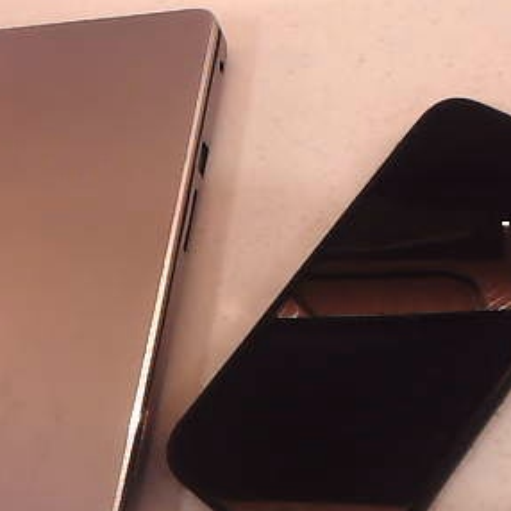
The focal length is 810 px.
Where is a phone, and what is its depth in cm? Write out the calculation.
Location: (402, 345)
Opposite edges: (305, 262), (500, 404)
Apparent size = √((500 − 305)² + (404 − 262)²) = 241 px
Actual size ≈ 8.1 cm
Distance = focal length × actual size / apparent size = 810 × 8.1 / 241 = 27.2 cm
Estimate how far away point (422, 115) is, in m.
0.29
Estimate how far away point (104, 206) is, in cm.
29.1
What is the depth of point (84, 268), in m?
0.28
